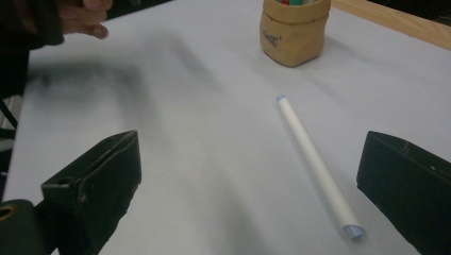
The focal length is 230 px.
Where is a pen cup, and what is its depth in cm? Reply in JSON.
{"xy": [291, 23], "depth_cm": 25.1}
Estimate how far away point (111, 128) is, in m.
0.27
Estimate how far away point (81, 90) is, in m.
0.32
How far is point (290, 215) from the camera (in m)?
0.17
